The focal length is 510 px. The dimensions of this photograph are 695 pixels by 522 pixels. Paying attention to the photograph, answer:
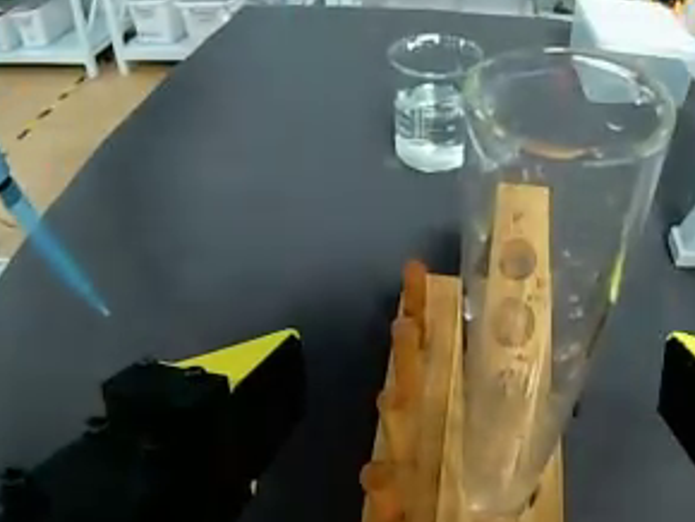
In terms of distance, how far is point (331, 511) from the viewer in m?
0.211

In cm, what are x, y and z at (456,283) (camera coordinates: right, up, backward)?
(5.8, -1.3, -26.9)

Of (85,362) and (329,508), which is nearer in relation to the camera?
(329,508)

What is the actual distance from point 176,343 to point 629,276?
270mm

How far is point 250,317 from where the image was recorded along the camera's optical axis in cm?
29.0

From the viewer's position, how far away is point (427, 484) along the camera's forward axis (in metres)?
0.197

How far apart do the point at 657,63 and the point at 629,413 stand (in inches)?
12.67

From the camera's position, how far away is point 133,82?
7.080 feet

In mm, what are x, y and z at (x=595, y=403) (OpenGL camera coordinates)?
(117, -76, -225)

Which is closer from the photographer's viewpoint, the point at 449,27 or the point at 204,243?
the point at 204,243

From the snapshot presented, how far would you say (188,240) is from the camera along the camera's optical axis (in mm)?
337

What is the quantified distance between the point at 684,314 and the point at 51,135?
92.39 inches

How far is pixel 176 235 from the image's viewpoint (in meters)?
0.341

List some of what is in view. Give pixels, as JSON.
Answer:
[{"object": "beaker", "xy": [432, 104]}, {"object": "tube", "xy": [550, 276]}]

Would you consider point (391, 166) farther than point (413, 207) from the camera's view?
Yes

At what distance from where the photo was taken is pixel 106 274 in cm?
32.1

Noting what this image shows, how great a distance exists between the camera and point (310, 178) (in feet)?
1.209

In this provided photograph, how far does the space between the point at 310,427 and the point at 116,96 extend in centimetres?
227.6
